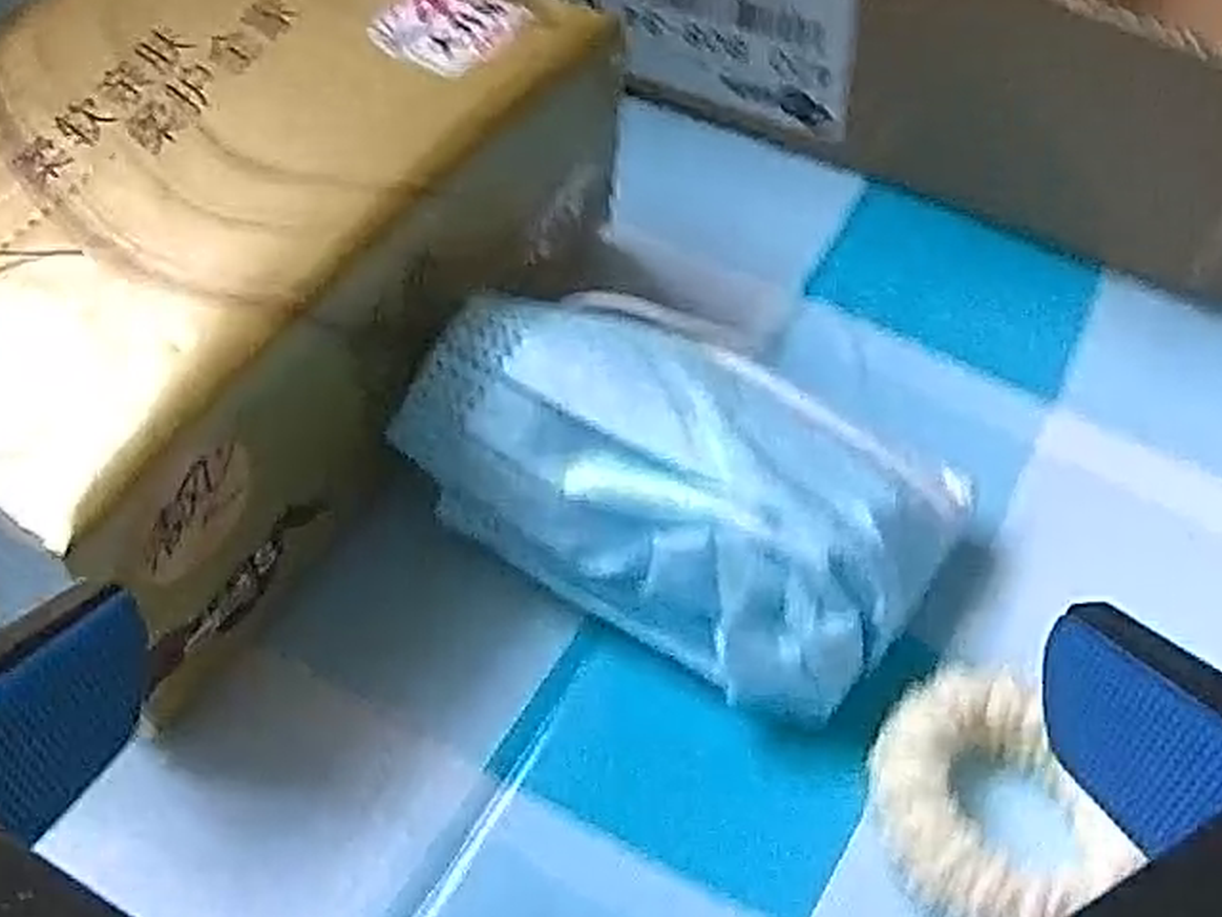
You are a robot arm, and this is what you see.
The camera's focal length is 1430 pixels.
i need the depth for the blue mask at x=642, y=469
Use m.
Somewhere near 0.210 meters.
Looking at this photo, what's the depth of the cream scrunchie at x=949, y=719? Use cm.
Somewhere near 20.2 centimeters.
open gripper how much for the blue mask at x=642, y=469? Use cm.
About 4.7 centimeters across.
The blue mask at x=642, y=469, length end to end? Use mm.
Looks like 82 millimeters.
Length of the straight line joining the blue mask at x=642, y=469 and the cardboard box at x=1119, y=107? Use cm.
It's about 11.3 centimeters.
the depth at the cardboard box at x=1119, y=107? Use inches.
Depth: 9.8 inches.
